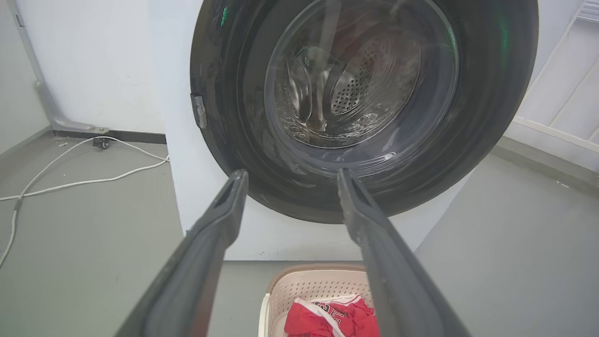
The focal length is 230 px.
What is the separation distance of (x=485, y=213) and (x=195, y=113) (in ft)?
3.864

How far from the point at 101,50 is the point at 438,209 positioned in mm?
1213

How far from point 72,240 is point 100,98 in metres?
0.595

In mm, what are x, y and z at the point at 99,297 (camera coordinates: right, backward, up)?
(-465, -504, -318)

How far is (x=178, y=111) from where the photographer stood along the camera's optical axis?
0.355 metres

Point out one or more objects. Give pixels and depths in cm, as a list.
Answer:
- basket (309, 285): 50.5 cm

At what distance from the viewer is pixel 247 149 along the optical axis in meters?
0.378

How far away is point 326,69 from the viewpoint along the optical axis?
0.390m

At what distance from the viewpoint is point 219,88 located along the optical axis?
318mm

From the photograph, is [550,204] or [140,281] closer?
[140,281]

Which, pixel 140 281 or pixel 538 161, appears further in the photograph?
pixel 538 161

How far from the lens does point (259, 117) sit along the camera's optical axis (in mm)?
370

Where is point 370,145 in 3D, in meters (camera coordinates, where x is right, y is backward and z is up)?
(0.145, -0.467, 0.032)

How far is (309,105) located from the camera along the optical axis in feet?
1.398

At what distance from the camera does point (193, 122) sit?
1.200 feet

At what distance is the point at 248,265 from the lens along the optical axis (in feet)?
2.059

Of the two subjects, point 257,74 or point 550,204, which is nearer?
point 257,74

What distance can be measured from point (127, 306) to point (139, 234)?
0.209 meters
